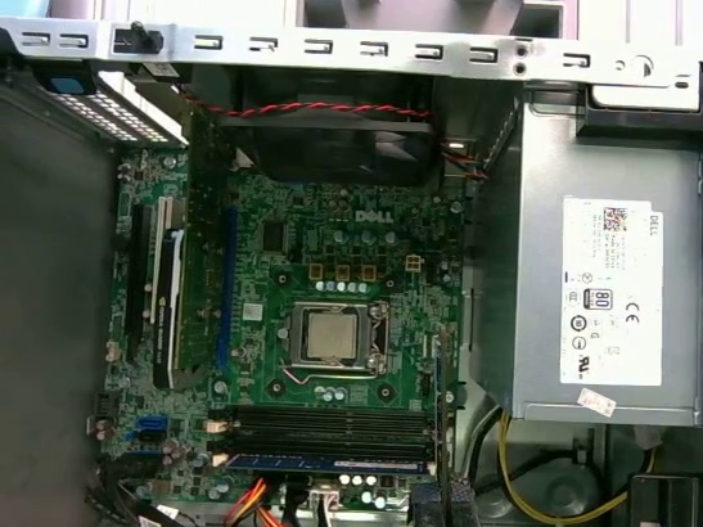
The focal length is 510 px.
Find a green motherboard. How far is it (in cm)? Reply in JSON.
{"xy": [321, 289], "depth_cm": 35.0}
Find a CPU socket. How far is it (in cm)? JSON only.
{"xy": [332, 337], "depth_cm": 34.7}
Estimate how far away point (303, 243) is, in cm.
35.5
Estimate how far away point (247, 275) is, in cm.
35.3
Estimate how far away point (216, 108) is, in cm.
22.5
